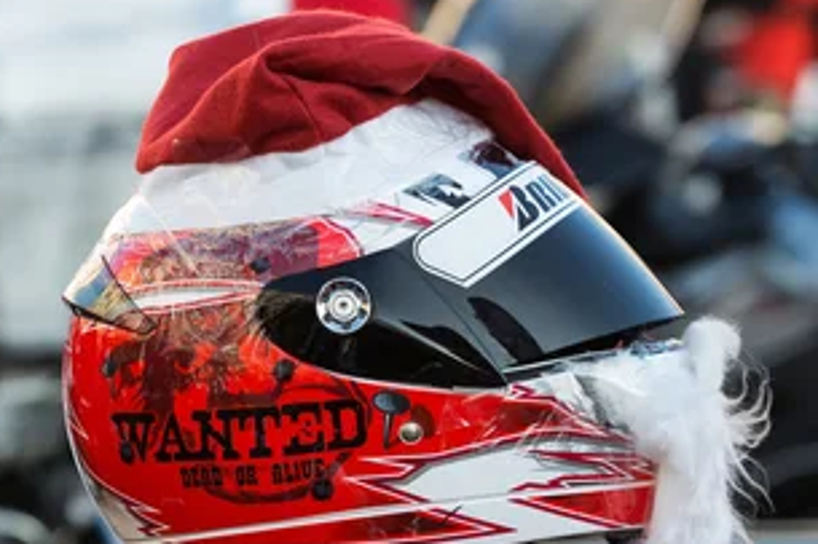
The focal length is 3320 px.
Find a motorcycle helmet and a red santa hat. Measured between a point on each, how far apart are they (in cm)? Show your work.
Motorcycle helmet: pixel (387, 347), depth ≈ 155.0 cm
Red santa hat: pixel (315, 105), depth ≈ 158.6 cm
Offset across the image ≈ 12.2 cm
Depth offset = 158.6 − 155.0 = 3.6 cm
Straight-line distance = √(offset across the image² + depth offset²) = √(12.2² + 3.6²) = 12.7 cm
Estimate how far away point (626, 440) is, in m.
1.55
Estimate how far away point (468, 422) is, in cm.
155.2
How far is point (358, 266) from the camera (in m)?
1.55
